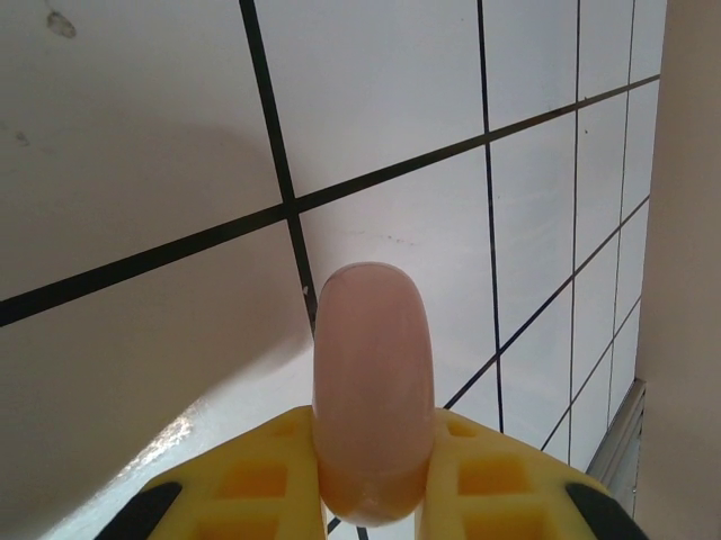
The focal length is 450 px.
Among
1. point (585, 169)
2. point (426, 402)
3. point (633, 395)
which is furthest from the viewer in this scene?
point (633, 395)

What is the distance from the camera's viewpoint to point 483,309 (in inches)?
7.64

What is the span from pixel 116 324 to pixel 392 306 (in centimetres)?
5.3

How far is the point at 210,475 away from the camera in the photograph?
6.4 cm

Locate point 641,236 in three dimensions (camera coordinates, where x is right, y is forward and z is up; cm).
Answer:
(25.4, 39.6, 3.2)

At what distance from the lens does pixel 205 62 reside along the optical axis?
0.295ft

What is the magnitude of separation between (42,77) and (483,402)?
0.649 ft

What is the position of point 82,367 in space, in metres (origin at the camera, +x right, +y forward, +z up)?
(-0.051, 0.082, -0.018)

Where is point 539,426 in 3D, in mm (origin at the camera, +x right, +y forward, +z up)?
(110, 270, -94)

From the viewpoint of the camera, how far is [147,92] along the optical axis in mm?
83

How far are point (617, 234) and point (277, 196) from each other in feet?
1.040

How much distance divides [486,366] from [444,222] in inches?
3.11

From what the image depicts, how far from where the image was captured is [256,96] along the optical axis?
0.099 metres

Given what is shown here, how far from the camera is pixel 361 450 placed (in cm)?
6.5

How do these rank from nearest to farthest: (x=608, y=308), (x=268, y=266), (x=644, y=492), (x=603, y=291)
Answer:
(x=268, y=266) < (x=603, y=291) < (x=608, y=308) < (x=644, y=492)

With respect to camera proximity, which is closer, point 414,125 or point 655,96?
point 414,125

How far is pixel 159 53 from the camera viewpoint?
83 mm

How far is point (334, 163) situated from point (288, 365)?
5.5 cm

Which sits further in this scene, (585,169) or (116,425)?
(585,169)

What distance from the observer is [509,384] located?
0.227m

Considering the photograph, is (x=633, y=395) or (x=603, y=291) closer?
(x=603, y=291)

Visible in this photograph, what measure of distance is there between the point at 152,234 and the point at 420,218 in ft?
0.292

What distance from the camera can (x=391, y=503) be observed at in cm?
6.8
